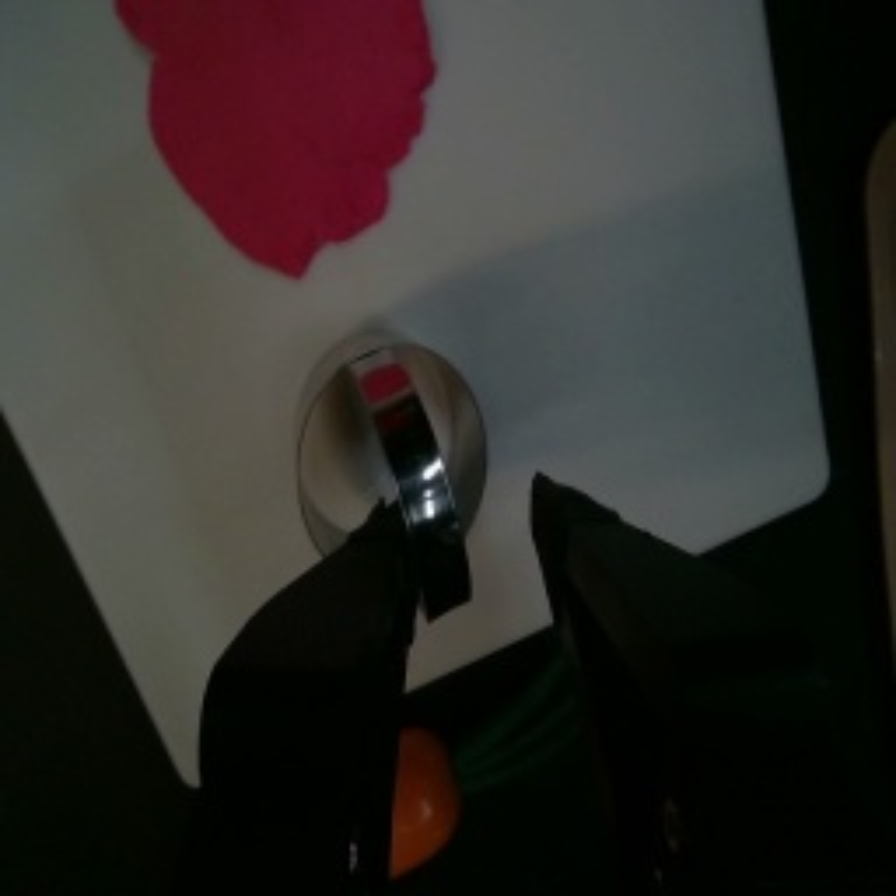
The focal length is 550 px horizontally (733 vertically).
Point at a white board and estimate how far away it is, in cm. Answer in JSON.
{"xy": [666, 250], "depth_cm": 17.9}
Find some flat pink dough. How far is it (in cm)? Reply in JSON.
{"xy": [302, 124], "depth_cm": 16.4}
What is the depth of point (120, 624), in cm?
19.2
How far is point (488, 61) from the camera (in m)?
0.16
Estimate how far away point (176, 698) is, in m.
0.20
